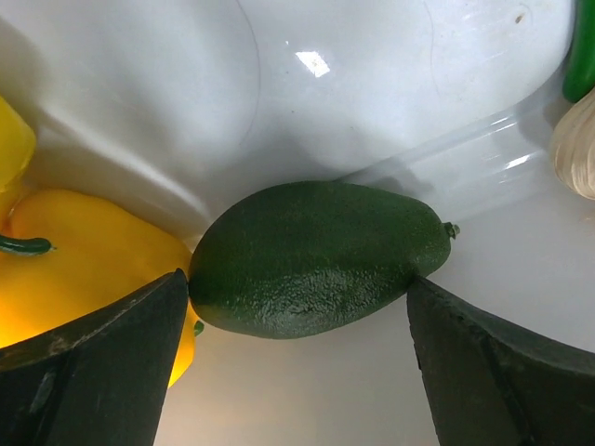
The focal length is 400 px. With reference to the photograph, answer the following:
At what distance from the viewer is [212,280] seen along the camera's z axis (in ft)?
0.45

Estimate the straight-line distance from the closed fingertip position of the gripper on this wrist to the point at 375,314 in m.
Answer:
0.04

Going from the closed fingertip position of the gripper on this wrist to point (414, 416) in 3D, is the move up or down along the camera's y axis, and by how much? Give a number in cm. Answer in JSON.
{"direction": "down", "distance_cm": 5.0}

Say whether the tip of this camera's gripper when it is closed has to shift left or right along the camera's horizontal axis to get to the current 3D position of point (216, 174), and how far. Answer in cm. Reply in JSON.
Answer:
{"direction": "left", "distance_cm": 3.1}

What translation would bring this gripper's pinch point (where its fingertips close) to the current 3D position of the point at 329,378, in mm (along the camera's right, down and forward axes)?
(14, 45, 18)

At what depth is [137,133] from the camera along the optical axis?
0.14 m

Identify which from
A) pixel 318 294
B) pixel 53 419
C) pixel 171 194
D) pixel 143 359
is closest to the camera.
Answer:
pixel 53 419

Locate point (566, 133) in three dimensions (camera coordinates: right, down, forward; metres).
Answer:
(0.085, -0.028, 0.125)

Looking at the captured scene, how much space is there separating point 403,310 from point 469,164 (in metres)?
0.06

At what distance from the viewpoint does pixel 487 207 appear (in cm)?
16.3

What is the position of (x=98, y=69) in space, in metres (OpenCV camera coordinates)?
(-0.060, -0.046, 0.120)

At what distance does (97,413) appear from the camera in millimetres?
84

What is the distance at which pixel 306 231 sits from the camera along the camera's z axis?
0.13 metres

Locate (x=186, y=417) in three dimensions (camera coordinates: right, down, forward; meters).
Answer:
(-0.055, 0.096, 0.196)

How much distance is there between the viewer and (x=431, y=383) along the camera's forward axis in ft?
0.38

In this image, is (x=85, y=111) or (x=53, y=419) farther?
(x=85, y=111)

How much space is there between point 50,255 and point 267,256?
70 mm

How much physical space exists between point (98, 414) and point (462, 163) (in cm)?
14.3

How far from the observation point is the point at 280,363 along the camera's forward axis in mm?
182

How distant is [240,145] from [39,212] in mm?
73

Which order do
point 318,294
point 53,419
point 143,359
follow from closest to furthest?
1. point 53,419
2. point 143,359
3. point 318,294

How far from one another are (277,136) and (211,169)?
30mm

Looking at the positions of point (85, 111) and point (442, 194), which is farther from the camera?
point (442, 194)

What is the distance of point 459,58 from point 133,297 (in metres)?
0.12

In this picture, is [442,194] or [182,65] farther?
[442,194]

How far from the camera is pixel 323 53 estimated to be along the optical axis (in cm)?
12.0

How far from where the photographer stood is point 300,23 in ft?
0.37
